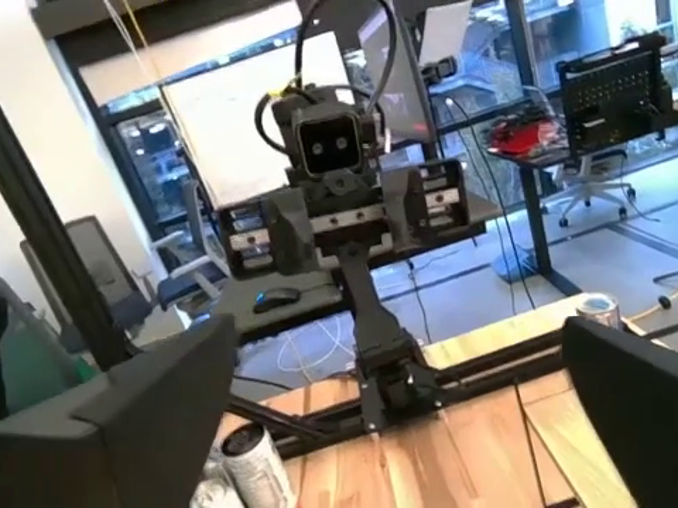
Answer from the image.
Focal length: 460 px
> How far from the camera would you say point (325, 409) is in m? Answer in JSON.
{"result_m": 0.78}
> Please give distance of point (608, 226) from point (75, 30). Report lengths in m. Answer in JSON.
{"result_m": 3.86}
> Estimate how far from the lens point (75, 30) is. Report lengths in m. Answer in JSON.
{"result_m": 3.20}
